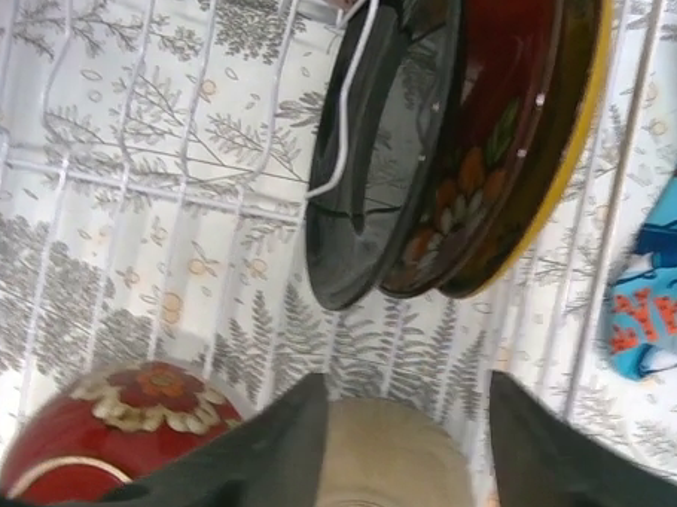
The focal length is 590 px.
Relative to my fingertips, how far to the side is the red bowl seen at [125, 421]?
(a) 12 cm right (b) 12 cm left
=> (b) 12 cm left
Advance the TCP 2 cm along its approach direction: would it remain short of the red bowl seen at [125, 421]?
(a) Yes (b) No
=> (a) Yes
